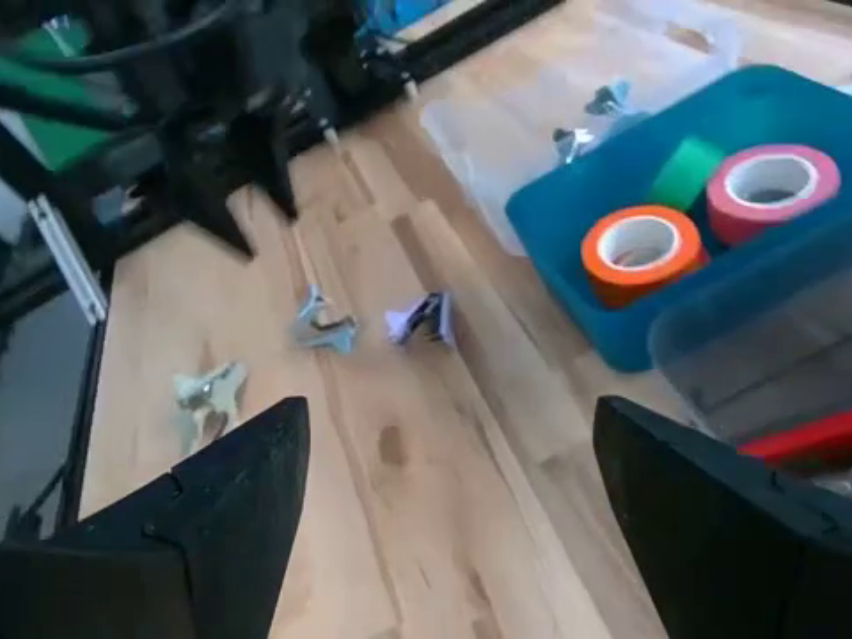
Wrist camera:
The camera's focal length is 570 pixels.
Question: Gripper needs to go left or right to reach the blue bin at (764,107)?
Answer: Right

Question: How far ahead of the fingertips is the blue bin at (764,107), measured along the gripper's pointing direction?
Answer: About 29.0 cm

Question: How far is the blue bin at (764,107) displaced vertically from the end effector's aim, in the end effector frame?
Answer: Up 5.5 cm

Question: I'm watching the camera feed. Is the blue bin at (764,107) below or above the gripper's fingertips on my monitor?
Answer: Above

